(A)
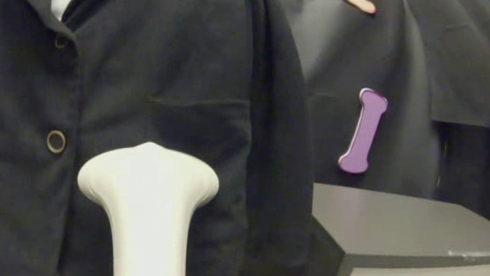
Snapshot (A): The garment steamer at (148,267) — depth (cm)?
11

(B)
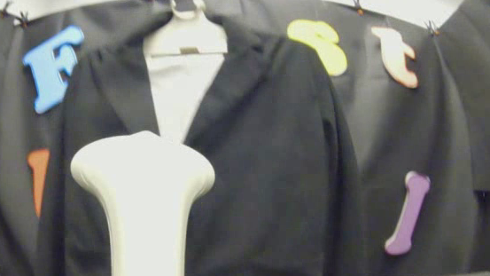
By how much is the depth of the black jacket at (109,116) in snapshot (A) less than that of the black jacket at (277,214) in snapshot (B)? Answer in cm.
8

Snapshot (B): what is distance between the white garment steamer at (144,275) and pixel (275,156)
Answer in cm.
26

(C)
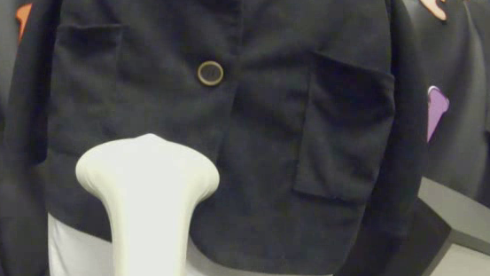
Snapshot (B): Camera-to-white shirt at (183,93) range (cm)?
38

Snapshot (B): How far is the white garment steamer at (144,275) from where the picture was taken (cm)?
10

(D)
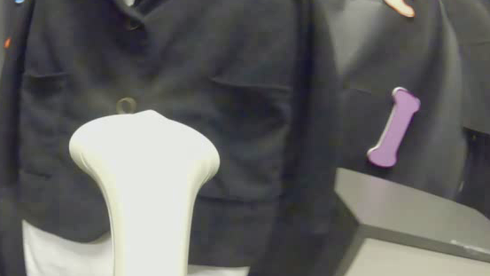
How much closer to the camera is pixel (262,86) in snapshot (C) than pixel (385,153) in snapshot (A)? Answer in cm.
63

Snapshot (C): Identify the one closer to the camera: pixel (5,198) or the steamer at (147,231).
steamer at (147,231)

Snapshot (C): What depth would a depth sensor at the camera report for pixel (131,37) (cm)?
23

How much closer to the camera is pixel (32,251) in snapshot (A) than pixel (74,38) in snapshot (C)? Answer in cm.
4

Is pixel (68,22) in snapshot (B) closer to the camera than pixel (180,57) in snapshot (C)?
no

